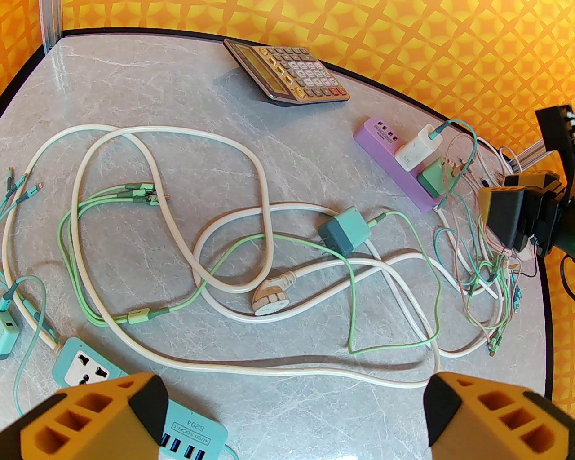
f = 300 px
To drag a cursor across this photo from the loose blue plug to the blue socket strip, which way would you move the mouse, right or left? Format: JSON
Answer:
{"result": "left"}
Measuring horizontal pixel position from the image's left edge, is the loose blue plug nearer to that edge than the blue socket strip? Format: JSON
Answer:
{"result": "no"}
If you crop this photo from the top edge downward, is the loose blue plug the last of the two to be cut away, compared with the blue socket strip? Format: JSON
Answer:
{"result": "no"}
